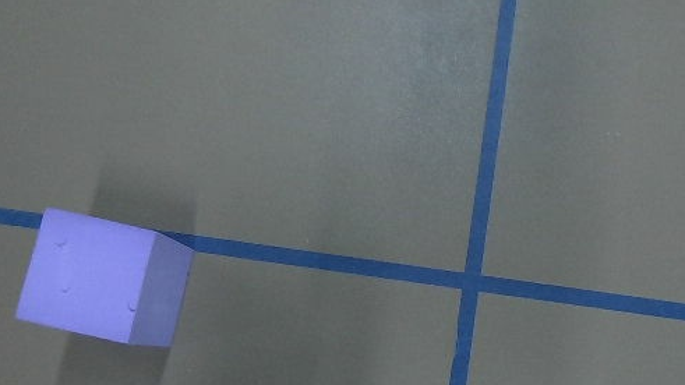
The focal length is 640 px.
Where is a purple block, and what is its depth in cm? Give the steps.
Location: (105, 279)
Opposite edges: (31, 262), (181, 297)
Apparent size = √((181 − 31)² + (297 − 262)²) = 154 px
Actual size ≈ 8.1 cm
Distance from the camera = focal length × actual size ÷ apparent size = 640 × 8.1 ÷ 154 = 33.7 cm
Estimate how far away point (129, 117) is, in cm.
40.6
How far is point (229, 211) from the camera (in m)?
0.40
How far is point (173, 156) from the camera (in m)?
0.40
